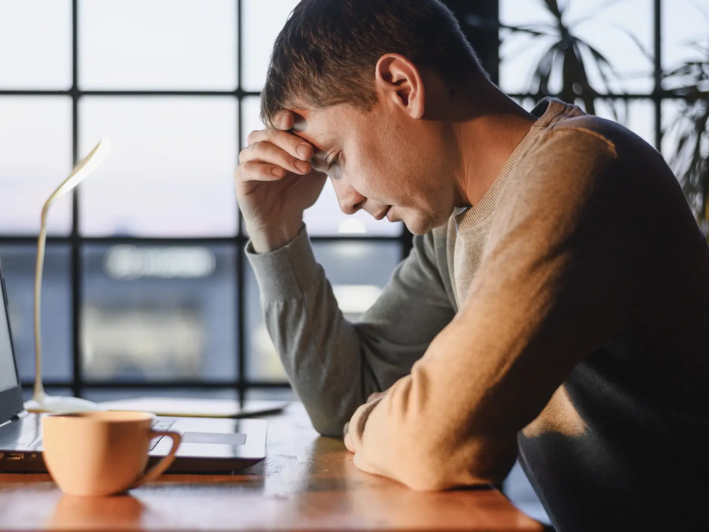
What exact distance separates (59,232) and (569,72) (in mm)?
1499

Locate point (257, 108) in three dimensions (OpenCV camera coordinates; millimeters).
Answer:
(-292, -471, 2184)

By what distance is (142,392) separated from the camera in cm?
221

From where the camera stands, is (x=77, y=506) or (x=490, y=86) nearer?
(x=77, y=506)

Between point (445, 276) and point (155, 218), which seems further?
point (155, 218)

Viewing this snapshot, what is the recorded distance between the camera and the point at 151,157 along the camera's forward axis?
7.10 ft

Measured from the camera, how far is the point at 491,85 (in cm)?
118

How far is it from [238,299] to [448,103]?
124 cm

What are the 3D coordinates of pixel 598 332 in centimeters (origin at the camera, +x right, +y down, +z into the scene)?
(27, 7, 83)

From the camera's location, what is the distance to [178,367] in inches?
87.6

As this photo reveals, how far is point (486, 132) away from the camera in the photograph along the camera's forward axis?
113cm

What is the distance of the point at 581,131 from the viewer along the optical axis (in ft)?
2.95

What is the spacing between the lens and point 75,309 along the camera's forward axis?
2137mm

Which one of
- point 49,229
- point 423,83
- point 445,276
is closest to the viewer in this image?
point 423,83

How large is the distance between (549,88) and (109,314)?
142 centimetres

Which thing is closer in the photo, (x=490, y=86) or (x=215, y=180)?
(x=490, y=86)

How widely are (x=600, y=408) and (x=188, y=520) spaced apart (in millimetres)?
635

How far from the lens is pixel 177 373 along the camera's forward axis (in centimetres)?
222

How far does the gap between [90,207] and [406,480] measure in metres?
1.64

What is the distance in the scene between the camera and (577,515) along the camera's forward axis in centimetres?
111

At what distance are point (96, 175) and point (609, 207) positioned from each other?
1.67m

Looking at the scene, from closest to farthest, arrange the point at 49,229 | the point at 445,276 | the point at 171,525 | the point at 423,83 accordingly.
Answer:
1. the point at 171,525
2. the point at 423,83
3. the point at 445,276
4. the point at 49,229

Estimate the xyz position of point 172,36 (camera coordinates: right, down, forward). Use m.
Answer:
(-0.55, -0.69, 2.18)
